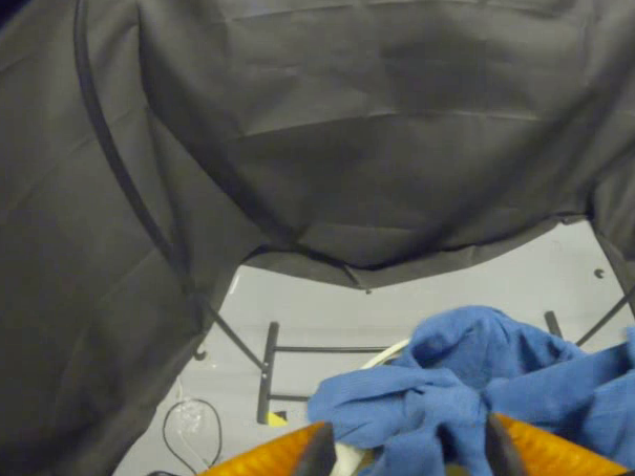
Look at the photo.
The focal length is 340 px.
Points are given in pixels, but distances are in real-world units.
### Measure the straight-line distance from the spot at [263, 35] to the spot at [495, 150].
My estimate is 696 millimeters.

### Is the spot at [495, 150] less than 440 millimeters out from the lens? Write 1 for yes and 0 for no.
0

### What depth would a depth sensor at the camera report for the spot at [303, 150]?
That's 870 millimeters.

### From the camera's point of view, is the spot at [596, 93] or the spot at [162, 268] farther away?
The spot at [162, 268], it's more distant.

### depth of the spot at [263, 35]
Somewhere near 664 millimeters.

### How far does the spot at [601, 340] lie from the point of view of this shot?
Close to 711 millimeters.

